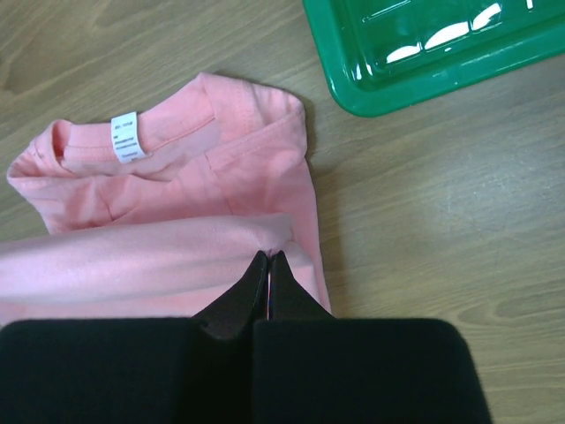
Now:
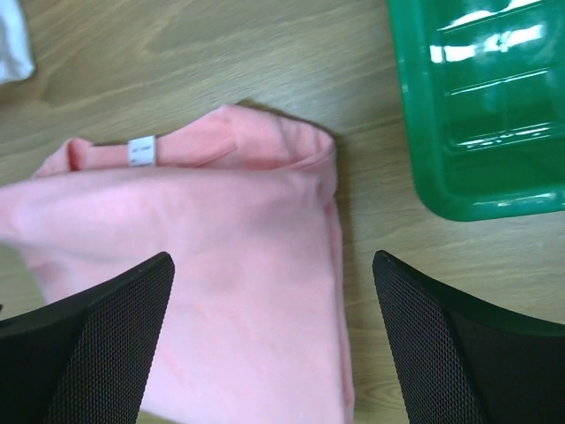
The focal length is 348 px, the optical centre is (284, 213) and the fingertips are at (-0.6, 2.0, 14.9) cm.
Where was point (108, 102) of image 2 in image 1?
[66, 82]
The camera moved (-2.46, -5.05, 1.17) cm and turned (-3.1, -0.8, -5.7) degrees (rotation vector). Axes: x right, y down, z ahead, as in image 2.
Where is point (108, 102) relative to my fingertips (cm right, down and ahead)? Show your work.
Match in image 1: (66, 82)
Lens distortion: small
Corrected for the turn = (66, 82) rotated by (3.1, 0.8, 5.7) degrees = (83, 40)
Disparity in y = 40 - 102 = -62 px
Pixels from centre = 40 - 213 = -173 px
Depth = (focal length · move down - pixels from centre · move ahead) / disparity = (348 · (-5.05) - (-173) · 1.17) / (-62) = (-1757.4 - (-202.41)) / (-62) = -1554.99 / (-62) = 25.1 cm
Right of the camera ≈ -12.9 cm
Down from the camera ≈ -8.1 cm
From the fingertips = (right, down, depth) - fingertips = (-12.9, -8.1, 25.1) - (-0.6, 2.0, 14.9) = (-12.3, -10.1, 10.2) cm
Between the fingers? no
